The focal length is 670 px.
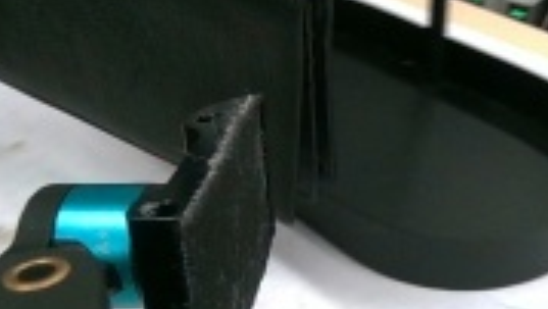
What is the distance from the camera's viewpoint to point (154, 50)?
257 mm

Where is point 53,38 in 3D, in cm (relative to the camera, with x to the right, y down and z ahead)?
(-8.5, -4.6, 28.6)

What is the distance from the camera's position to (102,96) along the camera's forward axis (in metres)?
0.286

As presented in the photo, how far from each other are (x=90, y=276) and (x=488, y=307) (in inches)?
8.76

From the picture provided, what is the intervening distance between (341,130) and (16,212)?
0.169 meters

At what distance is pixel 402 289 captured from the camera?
276 mm

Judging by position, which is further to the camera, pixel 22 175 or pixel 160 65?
pixel 22 175

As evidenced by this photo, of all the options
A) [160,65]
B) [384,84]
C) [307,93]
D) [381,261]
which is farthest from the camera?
[384,84]

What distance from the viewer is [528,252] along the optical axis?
0.260 metres

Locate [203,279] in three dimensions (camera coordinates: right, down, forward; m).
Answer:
(-0.008, 0.015, 0.082)

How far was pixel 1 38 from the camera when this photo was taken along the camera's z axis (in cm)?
30.4

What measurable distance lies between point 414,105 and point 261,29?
0.628 ft

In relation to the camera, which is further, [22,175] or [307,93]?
[22,175]

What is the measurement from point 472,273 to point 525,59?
0.251 meters

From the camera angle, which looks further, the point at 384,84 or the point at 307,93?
the point at 384,84

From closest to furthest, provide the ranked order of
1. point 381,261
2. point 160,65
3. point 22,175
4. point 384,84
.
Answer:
point 160,65 → point 381,261 → point 22,175 → point 384,84

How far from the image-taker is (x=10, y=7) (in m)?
0.291

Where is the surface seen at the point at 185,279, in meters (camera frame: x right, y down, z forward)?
(-0.010, 0.014, 0.078)

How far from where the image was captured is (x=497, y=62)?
0.375m

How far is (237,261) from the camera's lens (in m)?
0.094

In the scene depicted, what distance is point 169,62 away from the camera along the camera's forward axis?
0.837 ft

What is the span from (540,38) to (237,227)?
463 millimetres

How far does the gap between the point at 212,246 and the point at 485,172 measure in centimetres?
27.6
